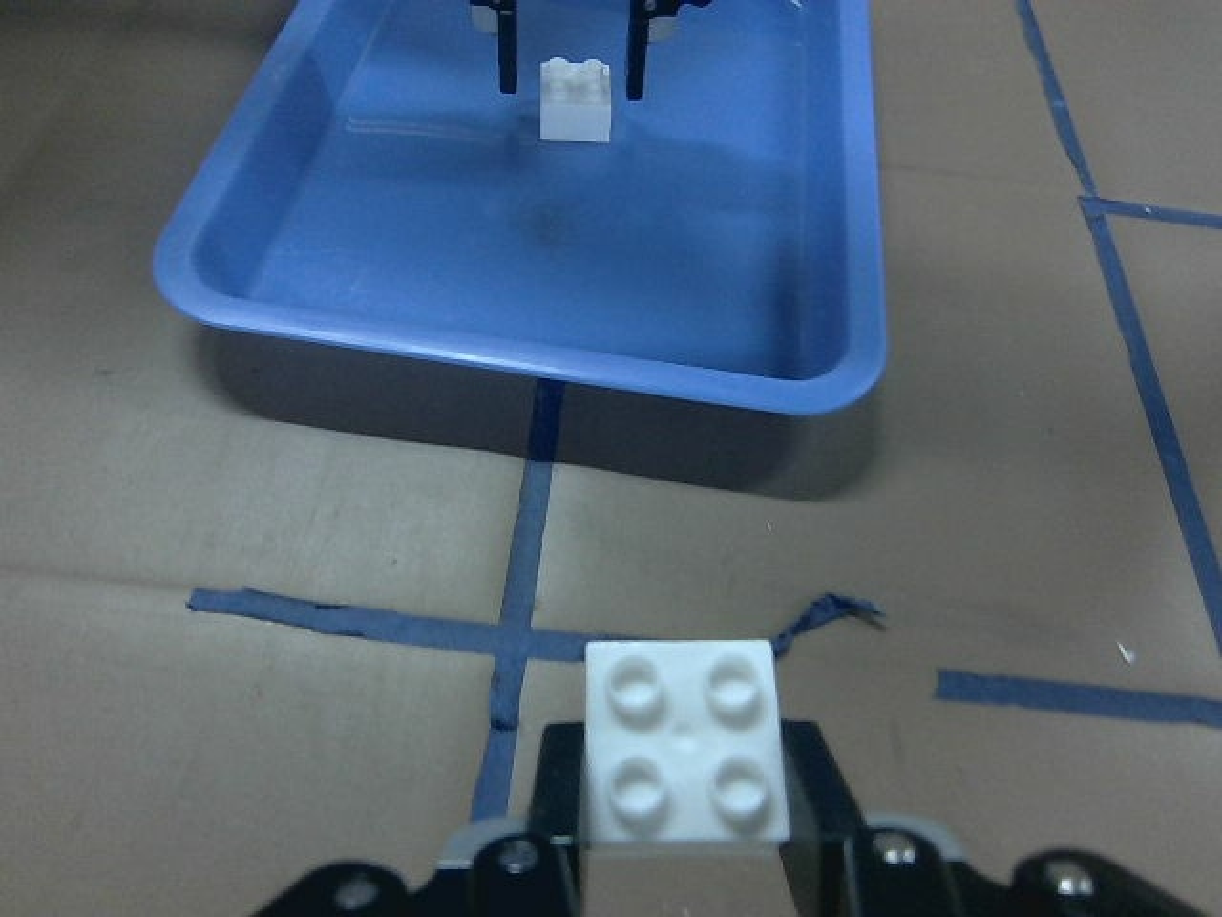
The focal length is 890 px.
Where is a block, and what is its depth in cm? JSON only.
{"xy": [684, 765], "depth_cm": 14.4}
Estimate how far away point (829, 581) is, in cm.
30.0
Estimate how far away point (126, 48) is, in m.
0.428
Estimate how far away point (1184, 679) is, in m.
0.290
